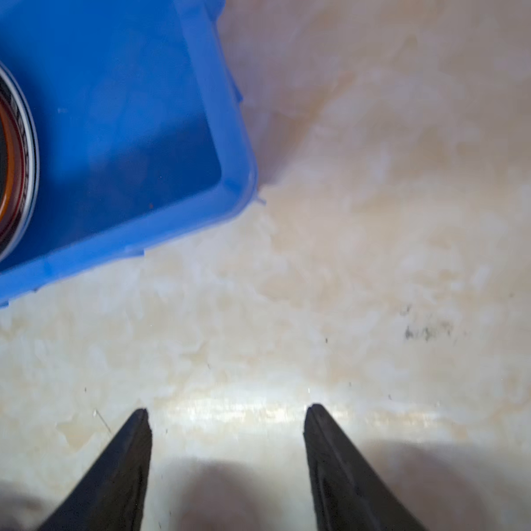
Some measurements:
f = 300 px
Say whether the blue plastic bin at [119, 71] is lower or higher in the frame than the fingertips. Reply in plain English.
In the frame, the blue plastic bin at [119, 71] appears higher than the fingertips.
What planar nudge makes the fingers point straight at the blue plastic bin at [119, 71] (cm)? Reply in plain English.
Correction is 8.1 cm to the left and 10.2 cm up.
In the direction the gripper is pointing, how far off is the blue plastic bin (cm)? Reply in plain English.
20.5 cm from the fingertips.
